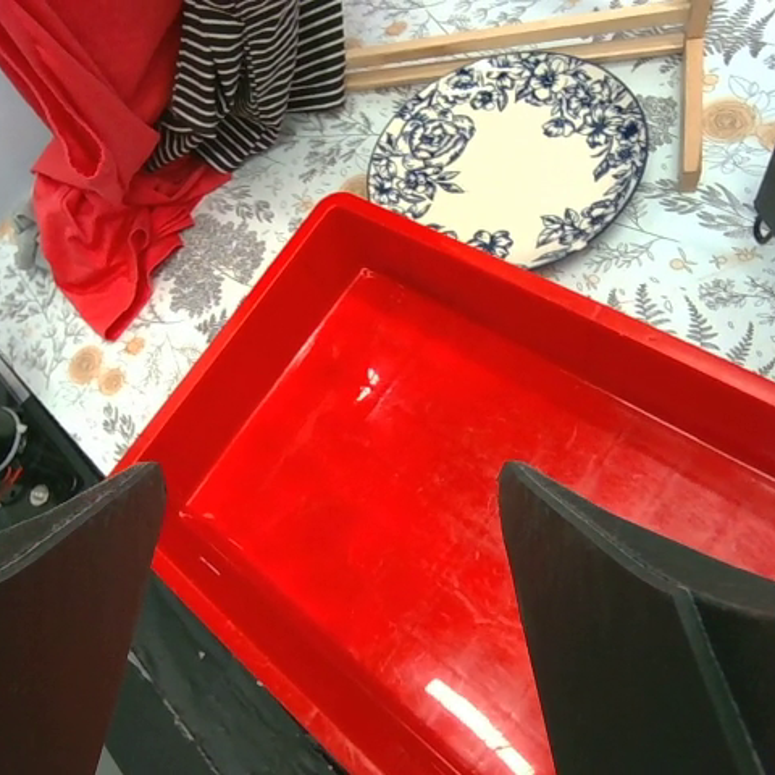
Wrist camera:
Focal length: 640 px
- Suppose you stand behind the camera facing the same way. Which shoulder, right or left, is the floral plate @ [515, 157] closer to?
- Right.
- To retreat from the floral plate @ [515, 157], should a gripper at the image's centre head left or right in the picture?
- Left.
